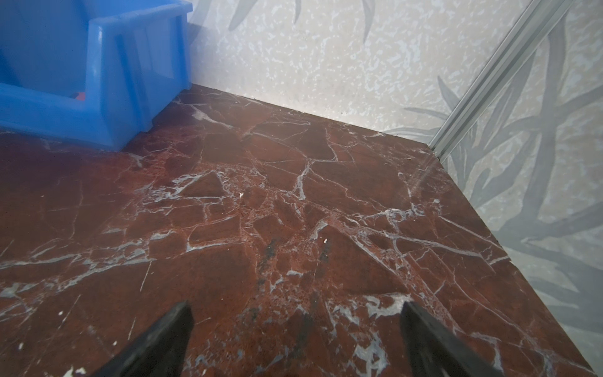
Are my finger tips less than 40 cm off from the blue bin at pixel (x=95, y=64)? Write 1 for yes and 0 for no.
1
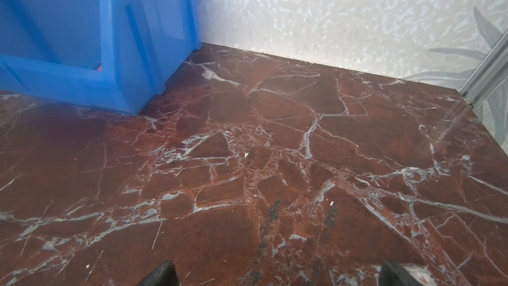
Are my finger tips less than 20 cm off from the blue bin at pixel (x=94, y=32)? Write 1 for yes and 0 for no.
0
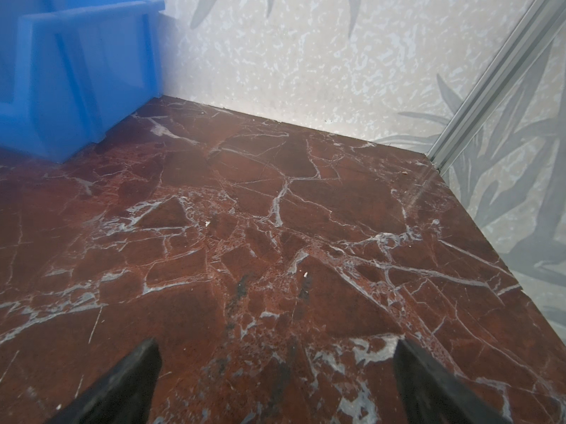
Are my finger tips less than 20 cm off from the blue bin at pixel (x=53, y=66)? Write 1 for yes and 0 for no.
0
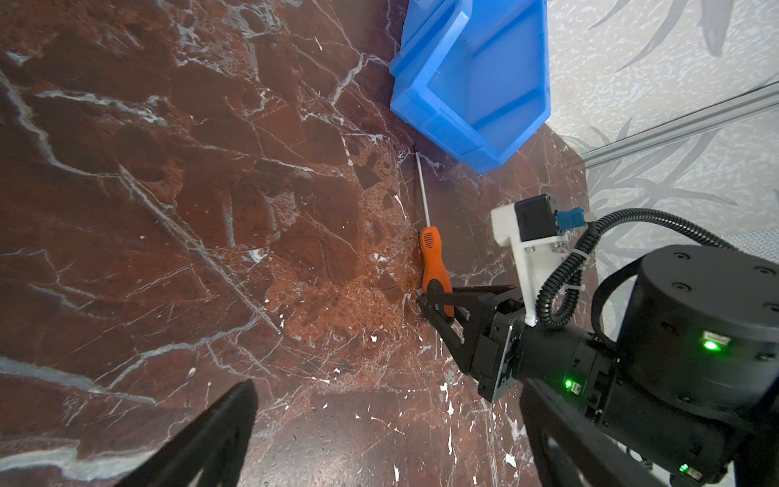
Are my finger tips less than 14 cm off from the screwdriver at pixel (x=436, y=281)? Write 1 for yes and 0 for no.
0
